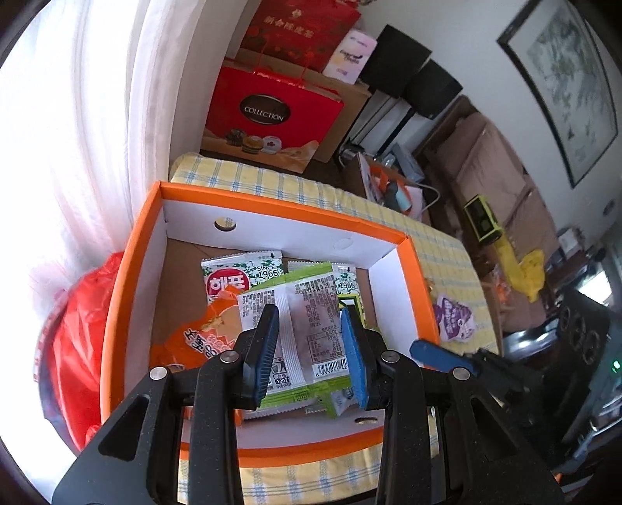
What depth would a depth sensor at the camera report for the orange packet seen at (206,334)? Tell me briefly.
Somewhere near 159 mm.
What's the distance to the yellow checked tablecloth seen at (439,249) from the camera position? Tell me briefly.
Approximately 419 mm.
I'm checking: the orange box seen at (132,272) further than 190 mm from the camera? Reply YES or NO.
NO
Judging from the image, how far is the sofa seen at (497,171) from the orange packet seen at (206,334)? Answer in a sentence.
That's roughly 1218 mm.
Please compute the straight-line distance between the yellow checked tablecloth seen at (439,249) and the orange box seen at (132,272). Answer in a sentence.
My estimate is 471 mm.
